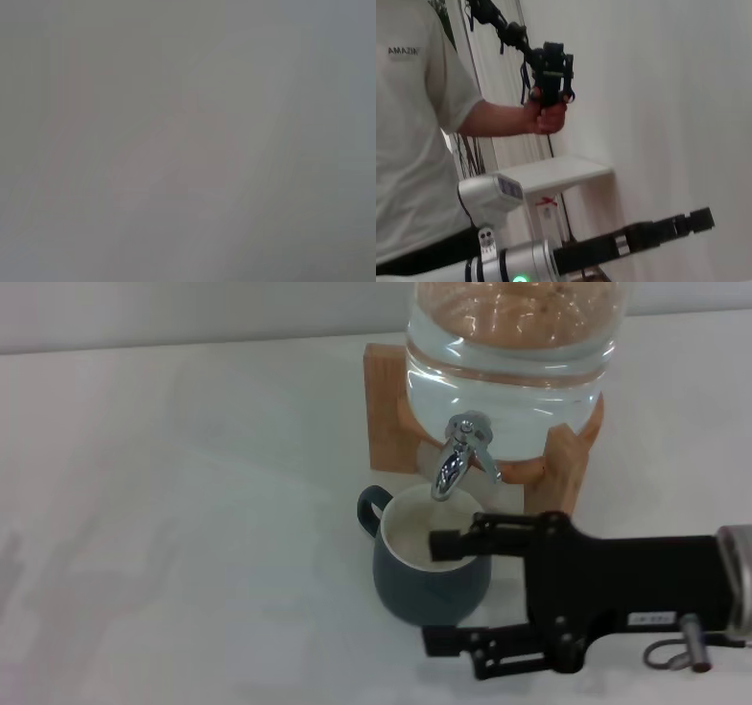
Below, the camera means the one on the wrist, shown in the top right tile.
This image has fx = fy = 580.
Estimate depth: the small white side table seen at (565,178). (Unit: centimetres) 218.9 centimetres.
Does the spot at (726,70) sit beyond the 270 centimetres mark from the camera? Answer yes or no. No.
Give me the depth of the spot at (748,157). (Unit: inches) 43.1 inches.
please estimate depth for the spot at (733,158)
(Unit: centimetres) 115.8 centimetres.
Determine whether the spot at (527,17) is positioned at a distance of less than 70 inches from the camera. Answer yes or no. No.
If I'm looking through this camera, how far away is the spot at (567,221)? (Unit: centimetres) 334.2 centimetres.
